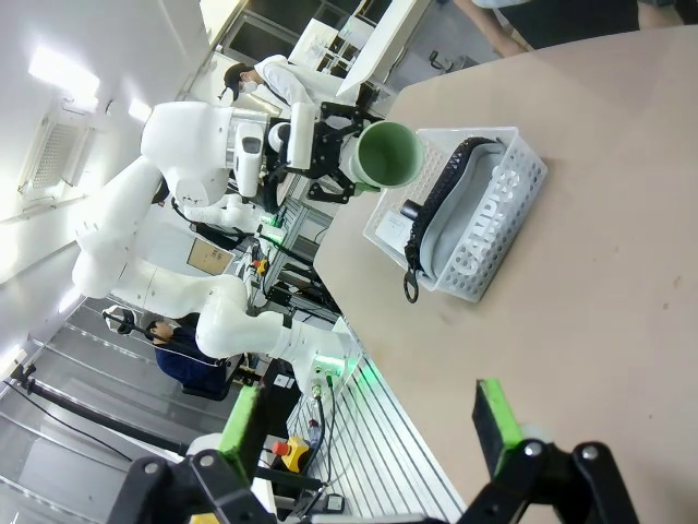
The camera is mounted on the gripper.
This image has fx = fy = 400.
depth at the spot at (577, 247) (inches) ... 14.1
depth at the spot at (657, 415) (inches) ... 8.7
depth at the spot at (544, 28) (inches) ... 21.2
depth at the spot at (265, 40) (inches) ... 187.8
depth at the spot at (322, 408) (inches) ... 37.8
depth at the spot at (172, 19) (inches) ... 121.7
